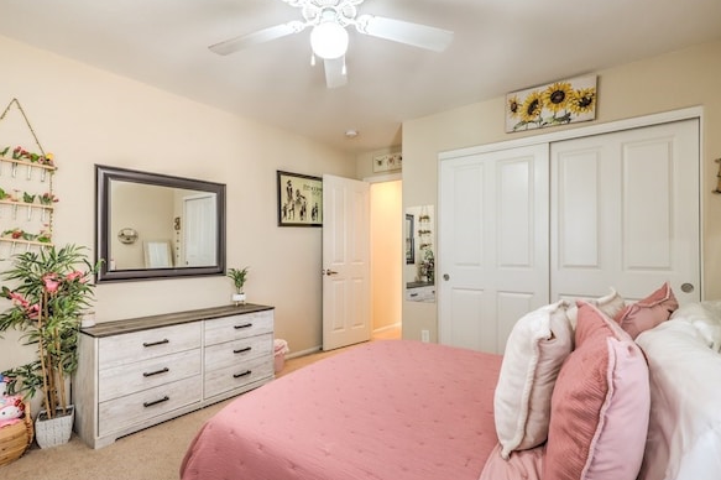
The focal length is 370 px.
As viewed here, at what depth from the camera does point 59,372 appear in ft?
7.53

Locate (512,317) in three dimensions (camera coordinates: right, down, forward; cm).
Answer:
(130, 67, 318)

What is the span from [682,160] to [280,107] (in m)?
3.11

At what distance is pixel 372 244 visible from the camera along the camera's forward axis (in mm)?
5366

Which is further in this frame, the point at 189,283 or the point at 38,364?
the point at 189,283

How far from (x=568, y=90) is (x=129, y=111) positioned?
3405 millimetres

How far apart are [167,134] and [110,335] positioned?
169cm

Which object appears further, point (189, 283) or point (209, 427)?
point (189, 283)

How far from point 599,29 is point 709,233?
1487mm

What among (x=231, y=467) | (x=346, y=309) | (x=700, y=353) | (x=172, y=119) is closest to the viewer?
(x=700, y=353)

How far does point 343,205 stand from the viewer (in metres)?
4.44

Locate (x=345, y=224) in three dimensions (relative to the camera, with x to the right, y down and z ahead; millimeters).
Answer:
(-181, -183, 4456)

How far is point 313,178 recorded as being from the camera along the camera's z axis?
4.31 metres

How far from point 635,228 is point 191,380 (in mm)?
3405

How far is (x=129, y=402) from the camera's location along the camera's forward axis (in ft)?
7.57

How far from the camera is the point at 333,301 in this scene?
4.28 meters

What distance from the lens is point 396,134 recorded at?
4.17 meters

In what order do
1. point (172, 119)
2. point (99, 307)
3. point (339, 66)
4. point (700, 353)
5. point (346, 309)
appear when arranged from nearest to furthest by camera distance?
point (700, 353) < point (339, 66) < point (99, 307) < point (172, 119) < point (346, 309)

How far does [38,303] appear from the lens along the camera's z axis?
86.3 inches

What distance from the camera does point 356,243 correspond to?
4586 millimetres

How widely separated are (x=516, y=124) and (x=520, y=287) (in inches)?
54.6

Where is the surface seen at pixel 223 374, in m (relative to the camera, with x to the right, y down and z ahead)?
(-1.07, 1.05, 2.85)

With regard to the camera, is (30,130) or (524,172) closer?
(30,130)
